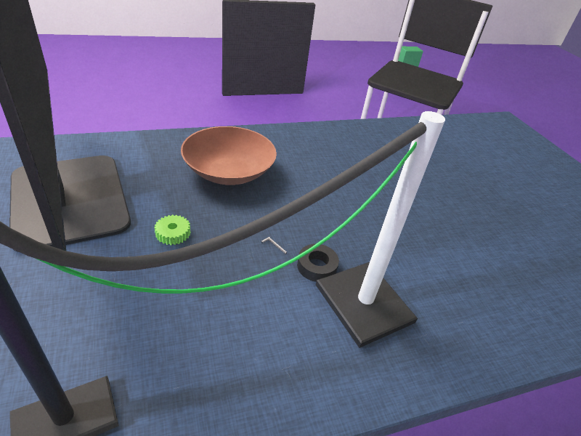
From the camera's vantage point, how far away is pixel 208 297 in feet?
1.929

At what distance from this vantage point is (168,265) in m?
0.624

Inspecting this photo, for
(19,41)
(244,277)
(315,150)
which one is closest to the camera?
(19,41)

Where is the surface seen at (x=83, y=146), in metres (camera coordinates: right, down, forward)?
(-0.410, -0.142, 0.827)

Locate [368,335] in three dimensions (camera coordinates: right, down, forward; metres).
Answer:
(0.103, 0.155, 0.553)

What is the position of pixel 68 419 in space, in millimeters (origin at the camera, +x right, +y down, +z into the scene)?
(-228, 208, 430)

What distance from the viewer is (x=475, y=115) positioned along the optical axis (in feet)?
3.741

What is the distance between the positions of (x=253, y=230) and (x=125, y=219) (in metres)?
0.368

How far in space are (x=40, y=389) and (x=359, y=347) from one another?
0.363 metres

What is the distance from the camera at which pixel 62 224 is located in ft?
1.625

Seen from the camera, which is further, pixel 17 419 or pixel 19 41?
pixel 19 41

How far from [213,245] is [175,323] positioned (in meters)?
0.227

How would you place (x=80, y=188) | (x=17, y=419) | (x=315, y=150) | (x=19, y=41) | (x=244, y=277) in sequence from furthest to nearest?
(x=315, y=150), (x=80, y=188), (x=244, y=277), (x=19, y=41), (x=17, y=419)

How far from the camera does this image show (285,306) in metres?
0.592

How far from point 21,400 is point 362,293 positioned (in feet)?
1.397

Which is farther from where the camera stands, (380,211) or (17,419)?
(380,211)

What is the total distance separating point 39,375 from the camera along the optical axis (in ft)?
1.201

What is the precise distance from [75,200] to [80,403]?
360 millimetres

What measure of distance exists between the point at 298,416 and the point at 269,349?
91 millimetres

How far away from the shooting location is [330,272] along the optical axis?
0.625 metres

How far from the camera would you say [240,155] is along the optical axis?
33.58 inches

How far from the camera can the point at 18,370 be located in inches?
18.94

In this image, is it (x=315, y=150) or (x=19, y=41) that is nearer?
(x=19, y=41)
